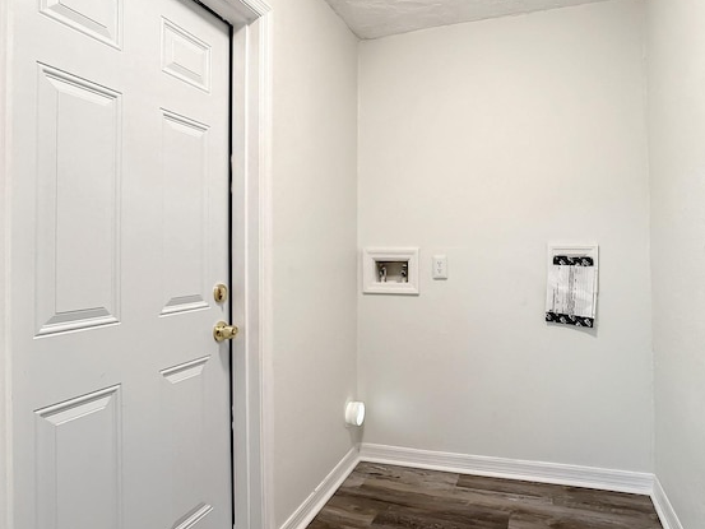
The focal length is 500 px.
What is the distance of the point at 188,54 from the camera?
157cm

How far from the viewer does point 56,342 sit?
114 cm

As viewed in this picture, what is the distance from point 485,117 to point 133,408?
7.09 feet

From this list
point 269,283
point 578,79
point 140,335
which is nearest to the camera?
point 140,335

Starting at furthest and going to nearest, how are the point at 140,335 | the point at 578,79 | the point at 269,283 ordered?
1. the point at 578,79
2. the point at 269,283
3. the point at 140,335

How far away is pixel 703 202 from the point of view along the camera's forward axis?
160 cm

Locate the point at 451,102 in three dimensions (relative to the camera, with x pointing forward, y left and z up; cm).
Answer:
(268, -54, 88)

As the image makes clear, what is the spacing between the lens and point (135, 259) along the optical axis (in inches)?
54.0

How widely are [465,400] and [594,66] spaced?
183 cm

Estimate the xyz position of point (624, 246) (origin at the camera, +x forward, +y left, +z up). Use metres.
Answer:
(2.43, -1.32, 0.09)

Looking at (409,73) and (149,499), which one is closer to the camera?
(149,499)

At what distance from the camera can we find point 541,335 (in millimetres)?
2562

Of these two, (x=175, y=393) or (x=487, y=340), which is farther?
(x=487, y=340)

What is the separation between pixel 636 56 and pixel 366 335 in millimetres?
1977

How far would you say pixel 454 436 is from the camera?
2.71 m

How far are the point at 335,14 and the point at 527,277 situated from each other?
1675mm

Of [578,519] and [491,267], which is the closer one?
[578,519]

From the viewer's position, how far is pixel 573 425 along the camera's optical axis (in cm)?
252

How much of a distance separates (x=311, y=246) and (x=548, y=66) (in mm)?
1537

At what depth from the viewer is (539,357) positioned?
8.42 feet

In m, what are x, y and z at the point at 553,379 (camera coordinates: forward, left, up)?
(2.55, -1.02, -0.58)

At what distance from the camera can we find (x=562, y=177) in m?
2.51

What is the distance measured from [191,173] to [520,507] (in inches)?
79.0
